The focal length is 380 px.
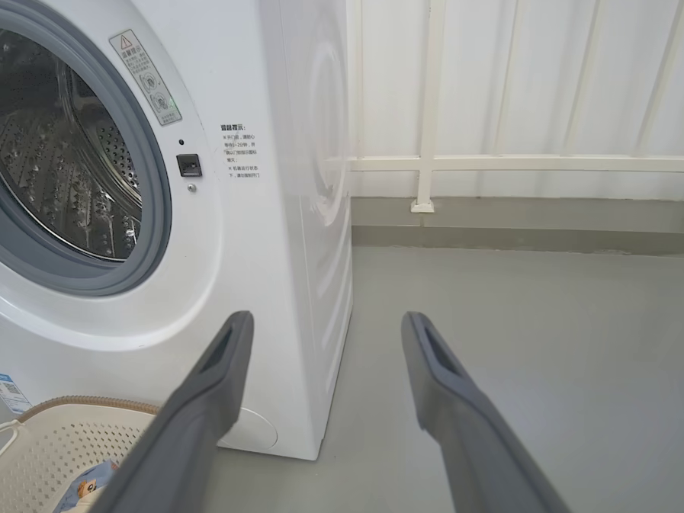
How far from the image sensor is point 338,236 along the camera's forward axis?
623 mm

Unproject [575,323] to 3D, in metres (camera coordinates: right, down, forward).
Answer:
(0.477, 0.138, 0.808)

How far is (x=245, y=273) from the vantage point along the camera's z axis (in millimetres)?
372

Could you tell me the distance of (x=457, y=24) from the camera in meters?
0.987

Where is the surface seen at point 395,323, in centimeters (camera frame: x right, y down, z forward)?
(11.2, 14.5, 82.5)

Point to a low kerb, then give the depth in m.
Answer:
[552,213], 1.142 m

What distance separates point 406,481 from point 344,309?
302 millimetres

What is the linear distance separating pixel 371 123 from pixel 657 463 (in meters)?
0.961

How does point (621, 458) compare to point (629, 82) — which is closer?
point (621, 458)

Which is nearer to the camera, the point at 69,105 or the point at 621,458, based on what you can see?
the point at 621,458

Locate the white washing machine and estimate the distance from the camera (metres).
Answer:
[255, 238], 0.350 metres

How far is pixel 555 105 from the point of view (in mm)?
1030

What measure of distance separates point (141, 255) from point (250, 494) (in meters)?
0.359

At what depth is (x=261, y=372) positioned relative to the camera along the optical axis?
1.451ft

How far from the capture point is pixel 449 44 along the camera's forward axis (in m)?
1.011

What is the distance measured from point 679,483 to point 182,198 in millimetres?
713

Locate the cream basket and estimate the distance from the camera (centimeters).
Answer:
(40, 453), 48.4 centimeters

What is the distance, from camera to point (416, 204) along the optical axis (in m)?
1.172

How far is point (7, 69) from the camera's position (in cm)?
45.6

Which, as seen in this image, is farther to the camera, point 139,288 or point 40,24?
point 139,288
